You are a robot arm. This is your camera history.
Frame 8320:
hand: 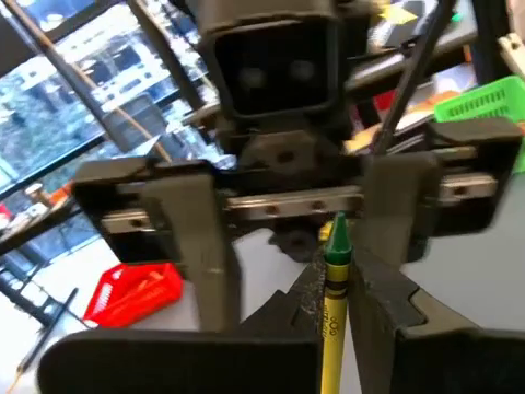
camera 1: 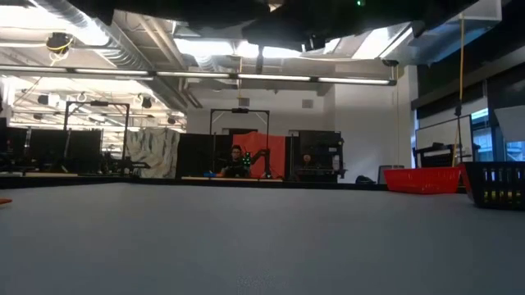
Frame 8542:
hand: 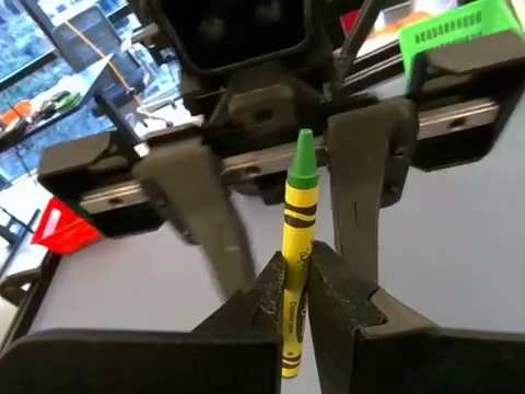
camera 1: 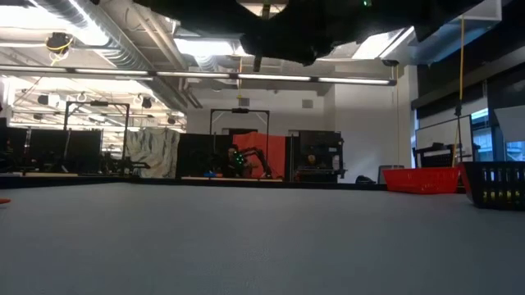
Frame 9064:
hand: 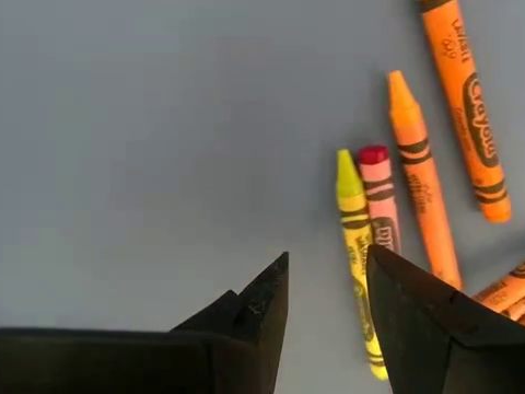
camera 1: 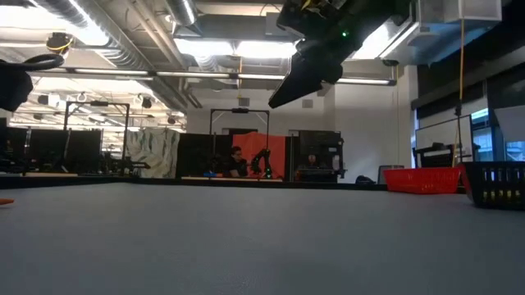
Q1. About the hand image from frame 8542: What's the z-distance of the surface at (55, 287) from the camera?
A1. 0.52 meters

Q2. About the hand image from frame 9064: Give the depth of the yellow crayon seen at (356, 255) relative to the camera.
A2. 0.13 meters

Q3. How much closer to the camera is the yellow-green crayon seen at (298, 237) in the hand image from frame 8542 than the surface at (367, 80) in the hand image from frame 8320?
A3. 0.69 meters

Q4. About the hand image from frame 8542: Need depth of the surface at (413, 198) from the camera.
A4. 0.36 meters

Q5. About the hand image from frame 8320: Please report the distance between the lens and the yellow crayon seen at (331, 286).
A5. 0.09 meters

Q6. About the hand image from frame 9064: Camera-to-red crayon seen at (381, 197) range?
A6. 0.12 meters

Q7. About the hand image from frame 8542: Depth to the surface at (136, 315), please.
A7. 0.41 meters

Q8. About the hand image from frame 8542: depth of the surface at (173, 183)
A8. 0.13 meters

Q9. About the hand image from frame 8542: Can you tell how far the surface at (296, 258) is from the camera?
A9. 0.09 meters

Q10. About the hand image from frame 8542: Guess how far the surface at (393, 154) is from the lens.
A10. 0.12 meters

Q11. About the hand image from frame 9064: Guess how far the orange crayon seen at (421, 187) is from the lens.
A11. 0.12 meters

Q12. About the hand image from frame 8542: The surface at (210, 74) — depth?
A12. 0.13 meters

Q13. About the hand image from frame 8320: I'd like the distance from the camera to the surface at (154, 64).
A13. 3.03 meters

